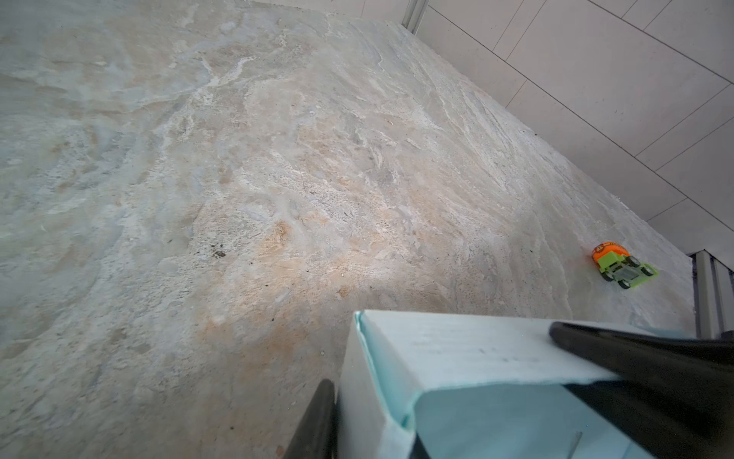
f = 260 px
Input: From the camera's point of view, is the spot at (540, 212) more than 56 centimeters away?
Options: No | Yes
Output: No
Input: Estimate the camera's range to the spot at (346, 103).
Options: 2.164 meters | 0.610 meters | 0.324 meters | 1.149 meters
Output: 0.324 meters
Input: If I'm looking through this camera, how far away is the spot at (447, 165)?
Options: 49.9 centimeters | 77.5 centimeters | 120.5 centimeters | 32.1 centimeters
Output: 32.1 centimeters
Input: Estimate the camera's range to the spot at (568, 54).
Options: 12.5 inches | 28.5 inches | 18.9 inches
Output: 18.9 inches
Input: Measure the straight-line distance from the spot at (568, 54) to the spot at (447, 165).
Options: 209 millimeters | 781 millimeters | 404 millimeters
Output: 404 millimeters
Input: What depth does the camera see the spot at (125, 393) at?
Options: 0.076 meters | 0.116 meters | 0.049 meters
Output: 0.116 meters
